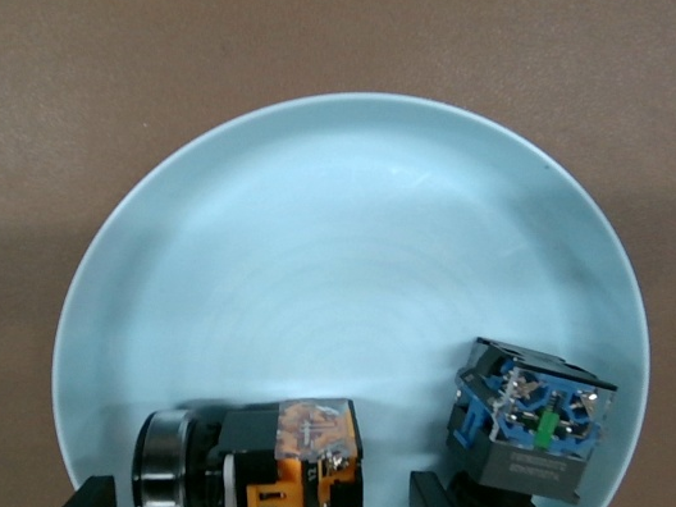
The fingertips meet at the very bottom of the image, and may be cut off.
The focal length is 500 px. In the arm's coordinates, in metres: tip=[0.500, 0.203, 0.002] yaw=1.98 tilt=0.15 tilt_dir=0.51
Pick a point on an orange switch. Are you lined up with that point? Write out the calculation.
Orange switch: at (268, 471)
Where the gripper would land: (266, 483)
Gap right in the image ≈ 0.003 m
Gap up in the image ≈ 0.019 m
Image right, in the arm's axes = (cos(yaw), sin(yaw)) = (cos(1.98), sin(1.98)) = (-0.398, 0.917)
Image up, in the arm's axes = (-sin(yaw), cos(yaw)) = (-0.917, -0.398)
Move = gap right × image right + gap up × image up = 0.003 × (-0.398, 0.917) + 0.019 × (-0.917, -0.398) = (-0.019, -0.005) m
New position = tip + move = (0.500, 0.203) + (-0.019, -0.005) = (0.481, 0.198) m
Distance to move = √((-0.019)² + (-0.005)²) = 0.01965 m
Lined up (within 0.02 m)? 0.01965 < 0.02, so yes
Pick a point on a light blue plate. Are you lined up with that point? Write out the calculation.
Light blue plate: at (359, 264)
Where the gripper would land: (266, 483)
Gap right in the image ≈ 0.033 m
Gap up in the image ≈ 0.071 m
Image right, in the arm's axes = (cos(yaw), sin(yaw)) = (cos(1.98), sin(1.98)) = (-0.398, 0.917)
Image up, in the arm's axes = (-sin(yaw), cos(yaw)) = (-0.917, -0.398)
Move = gap right × image right + gap up × image up = 0.033 × (-0.398, 0.917) + 0.071 × (-0.917, -0.398) = (-0.078, 0.002) m
New position = tip + move = (0.500, 0.203) + (-0.078, 0.002) = (0.422, 0.205) m
Distance to move = √((-0.078)² + 0.002²) = 0.078 m
Lined up (within 0.02 m)? 0.078 ≥ 0.02, so no
